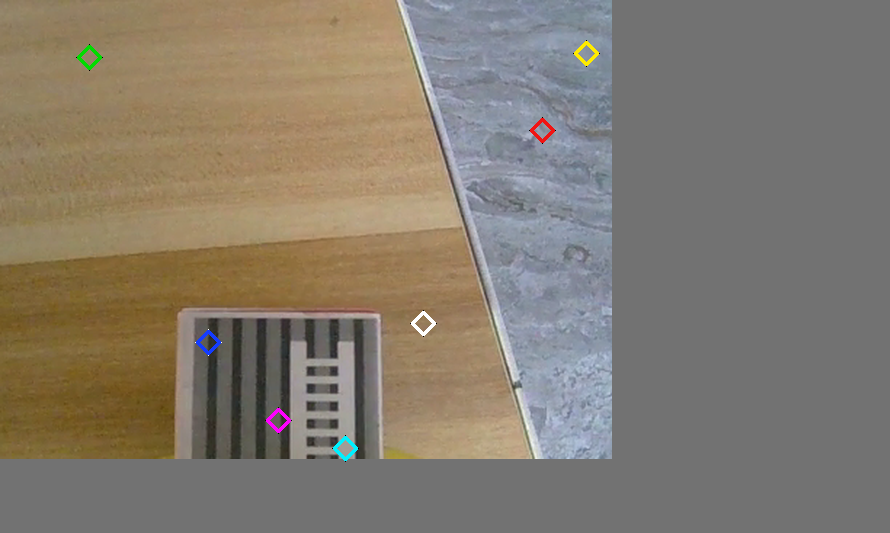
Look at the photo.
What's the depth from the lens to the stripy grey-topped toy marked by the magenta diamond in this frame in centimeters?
approximately 6.8 centimetres
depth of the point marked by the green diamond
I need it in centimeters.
approximately 15.2 centimetres
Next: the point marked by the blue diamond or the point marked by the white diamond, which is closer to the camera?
the point marked by the blue diamond
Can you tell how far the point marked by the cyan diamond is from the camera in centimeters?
approximately 6.8 centimetres
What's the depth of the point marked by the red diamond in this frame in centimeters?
approximately 36.8 centimetres
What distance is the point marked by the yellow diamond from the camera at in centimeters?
approximately 40.6 centimetres
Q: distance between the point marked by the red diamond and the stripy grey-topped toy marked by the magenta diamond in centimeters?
approximately 34.6 centimetres
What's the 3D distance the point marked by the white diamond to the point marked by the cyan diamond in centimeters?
approximately 5.8 centimetres
